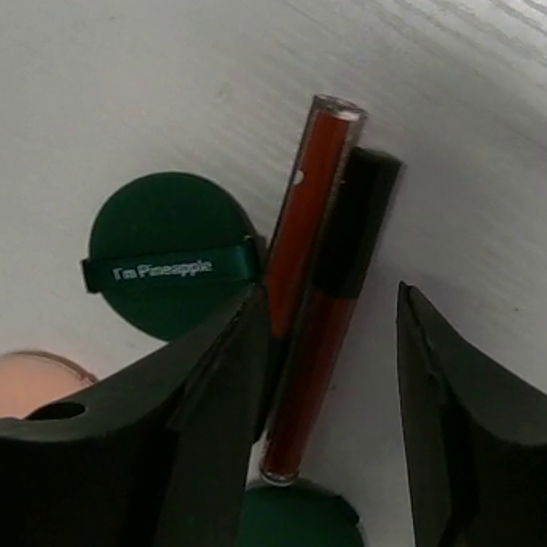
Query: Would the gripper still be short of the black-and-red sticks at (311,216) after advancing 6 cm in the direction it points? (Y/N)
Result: N.
